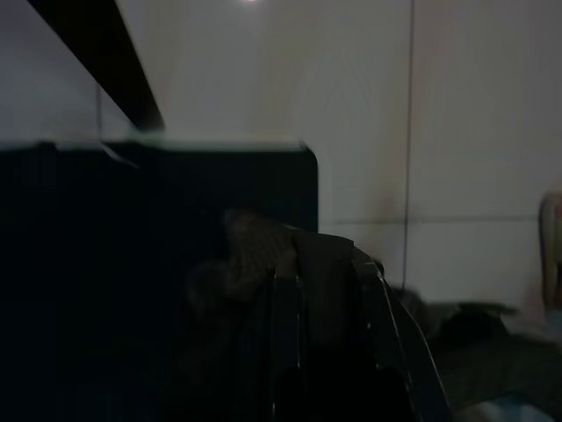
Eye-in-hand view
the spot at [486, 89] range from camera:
747 mm.
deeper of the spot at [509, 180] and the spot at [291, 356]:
The spot at [509, 180].
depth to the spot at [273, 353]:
70 mm.
